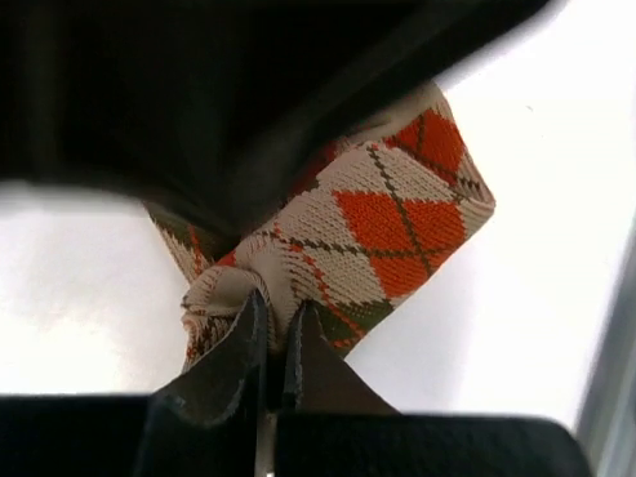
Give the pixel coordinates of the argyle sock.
<386, 224>

